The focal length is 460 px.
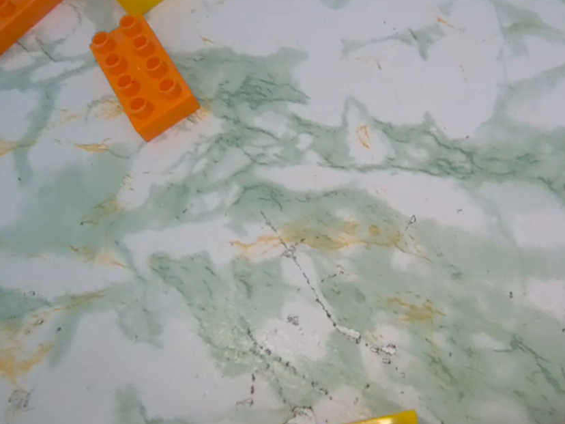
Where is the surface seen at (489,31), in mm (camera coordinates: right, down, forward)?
(106, -85, 227)

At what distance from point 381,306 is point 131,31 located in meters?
0.188

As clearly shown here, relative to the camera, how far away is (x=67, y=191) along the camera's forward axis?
0.248 m

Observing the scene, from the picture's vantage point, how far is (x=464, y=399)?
6.27 inches

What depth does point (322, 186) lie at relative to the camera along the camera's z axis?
0.213 meters

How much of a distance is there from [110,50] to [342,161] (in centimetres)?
13.8

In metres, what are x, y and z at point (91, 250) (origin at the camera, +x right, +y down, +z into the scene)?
(-0.086, 0.018, 0.230)

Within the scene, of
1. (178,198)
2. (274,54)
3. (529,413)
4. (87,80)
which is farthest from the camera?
(87,80)

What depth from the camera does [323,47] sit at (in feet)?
0.812

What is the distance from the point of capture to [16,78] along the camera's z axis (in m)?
0.291

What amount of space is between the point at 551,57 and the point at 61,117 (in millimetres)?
253

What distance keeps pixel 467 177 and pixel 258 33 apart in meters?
0.136

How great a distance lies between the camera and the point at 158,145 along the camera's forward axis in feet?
0.808

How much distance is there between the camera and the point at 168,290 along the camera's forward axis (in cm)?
21.1

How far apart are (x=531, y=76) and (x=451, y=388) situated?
144 mm

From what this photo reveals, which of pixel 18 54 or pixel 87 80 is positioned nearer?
pixel 87 80

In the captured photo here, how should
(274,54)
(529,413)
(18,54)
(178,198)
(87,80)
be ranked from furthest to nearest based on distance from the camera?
1. (18,54)
2. (87,80)
3. (274,54)
4. (178,198)
5. (529,413)

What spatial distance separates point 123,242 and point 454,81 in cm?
17.3

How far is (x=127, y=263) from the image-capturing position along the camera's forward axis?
0.222 m

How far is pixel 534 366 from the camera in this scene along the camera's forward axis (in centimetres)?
15.7

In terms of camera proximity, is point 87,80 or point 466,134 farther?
point 87,80

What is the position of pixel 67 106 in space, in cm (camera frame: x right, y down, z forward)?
(-11.1, -5.1, 27.2)

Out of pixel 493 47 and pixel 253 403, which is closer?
pixel 253 403
